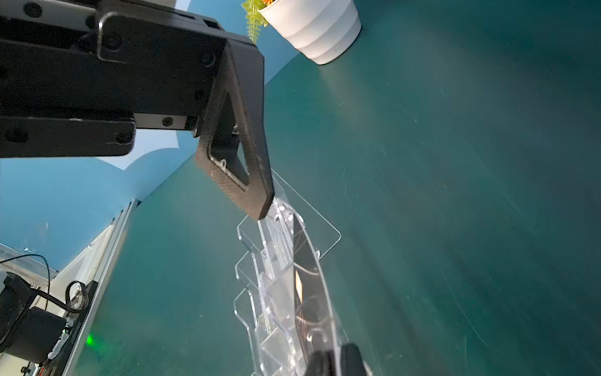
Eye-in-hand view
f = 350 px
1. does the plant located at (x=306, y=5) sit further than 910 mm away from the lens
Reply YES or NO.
NO
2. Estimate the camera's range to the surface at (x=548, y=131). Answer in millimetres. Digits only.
217
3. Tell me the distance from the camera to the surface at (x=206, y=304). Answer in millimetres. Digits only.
380
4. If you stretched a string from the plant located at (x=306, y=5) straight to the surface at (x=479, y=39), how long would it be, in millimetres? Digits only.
235
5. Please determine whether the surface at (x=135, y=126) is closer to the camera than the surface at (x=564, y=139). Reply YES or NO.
YES
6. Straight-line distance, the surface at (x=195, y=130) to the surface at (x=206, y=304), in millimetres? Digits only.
234
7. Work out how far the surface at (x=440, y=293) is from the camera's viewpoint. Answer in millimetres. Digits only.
210
